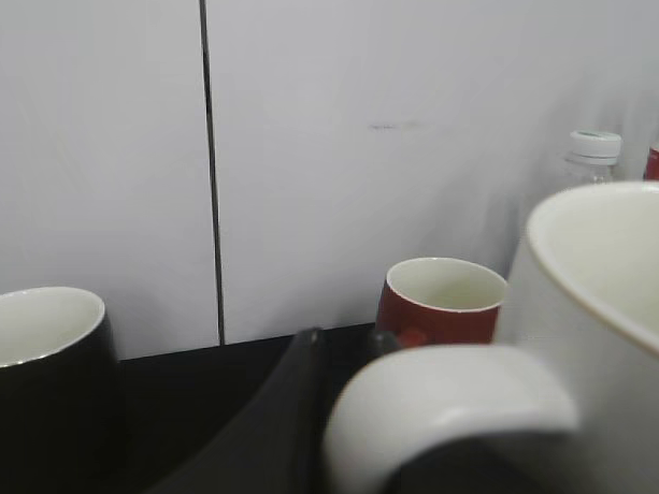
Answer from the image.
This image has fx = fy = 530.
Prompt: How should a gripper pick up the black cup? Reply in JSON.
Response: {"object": "black cup", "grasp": "around the sides or by the rim", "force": "gentle", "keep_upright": true}

Prompt: How far off is the spot at pixel (x=486, y=43) from whoever took this picture? I need it in cm.
Response: It's roughly 38 cm from the lens.

Prompt: From the camera's point of view, is the spot at pixel (x=55, y=59) or the dark mug @ (x=42, y=363) farther away?
Response: The more distant is the spot at pixel (x=55, y=59).

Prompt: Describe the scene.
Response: Several cups stand on a dark surface in front of a plain pale wall with a dark vertical seam. A white one with a handle is very close to the camera on the right, with a reddish one behind it and a black one on the left. A clear bottle with a white cap is partly visible at the back right.

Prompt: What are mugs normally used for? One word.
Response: Drinking

